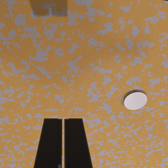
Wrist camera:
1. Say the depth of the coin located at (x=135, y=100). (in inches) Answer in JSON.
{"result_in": 6.6}
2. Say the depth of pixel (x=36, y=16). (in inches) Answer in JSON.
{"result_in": 4.8}
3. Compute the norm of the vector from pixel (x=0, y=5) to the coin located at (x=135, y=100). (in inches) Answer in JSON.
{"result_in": 5.1}
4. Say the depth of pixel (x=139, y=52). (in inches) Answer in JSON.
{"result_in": 5.7}
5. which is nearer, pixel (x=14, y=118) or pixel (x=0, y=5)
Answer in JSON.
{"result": "pixel (x=0, y=5)"}
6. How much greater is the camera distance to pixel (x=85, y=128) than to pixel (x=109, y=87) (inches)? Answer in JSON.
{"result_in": 1.0}
